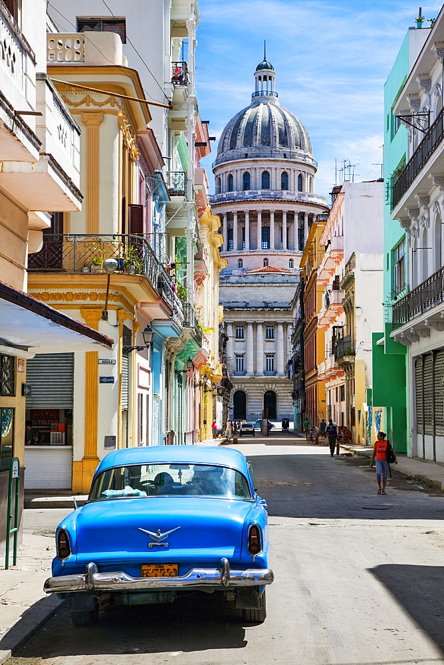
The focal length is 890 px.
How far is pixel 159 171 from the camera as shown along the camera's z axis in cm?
2595

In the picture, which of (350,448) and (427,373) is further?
(350,448)

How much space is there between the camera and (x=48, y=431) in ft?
61.7

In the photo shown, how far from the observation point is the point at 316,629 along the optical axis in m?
7.16

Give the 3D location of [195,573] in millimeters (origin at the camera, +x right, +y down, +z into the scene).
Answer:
(-201, 1843, 6797)

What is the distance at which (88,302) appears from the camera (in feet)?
61.2

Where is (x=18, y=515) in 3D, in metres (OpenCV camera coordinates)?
(-2.52, 2.26, 10.98)

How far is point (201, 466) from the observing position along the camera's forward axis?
809 centimetres

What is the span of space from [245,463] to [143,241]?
1238 centimetres

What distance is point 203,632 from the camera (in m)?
7.21

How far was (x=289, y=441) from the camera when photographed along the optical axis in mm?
55344

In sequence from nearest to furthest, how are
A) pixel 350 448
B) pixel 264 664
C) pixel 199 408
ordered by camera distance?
pixel 264 664 < pixel 350 448 < pixel 199 408

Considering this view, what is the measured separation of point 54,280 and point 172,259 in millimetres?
12369

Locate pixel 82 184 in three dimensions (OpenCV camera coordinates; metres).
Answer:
(-2.95, -3.13, 18.83)

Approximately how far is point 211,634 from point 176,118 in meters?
24.3

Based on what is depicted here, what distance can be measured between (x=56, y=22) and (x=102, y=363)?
39.5 ft

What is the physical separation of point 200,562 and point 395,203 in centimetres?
2454

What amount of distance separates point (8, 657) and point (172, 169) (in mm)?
26129

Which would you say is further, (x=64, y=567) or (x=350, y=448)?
(x=350, y=448)

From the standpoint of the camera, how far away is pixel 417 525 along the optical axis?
1392 centimetres

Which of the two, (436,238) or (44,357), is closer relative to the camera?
(44,357)

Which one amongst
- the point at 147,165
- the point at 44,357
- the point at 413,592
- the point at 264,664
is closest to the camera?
the point at 264,664

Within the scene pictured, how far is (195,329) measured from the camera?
3328cm
